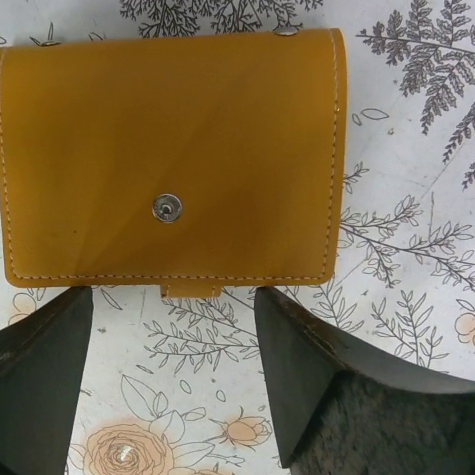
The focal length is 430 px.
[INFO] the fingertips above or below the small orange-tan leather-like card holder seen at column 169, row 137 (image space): below
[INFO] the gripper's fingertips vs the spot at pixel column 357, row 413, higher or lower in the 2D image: higher
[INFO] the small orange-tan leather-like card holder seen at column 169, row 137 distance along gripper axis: 2.1 cm
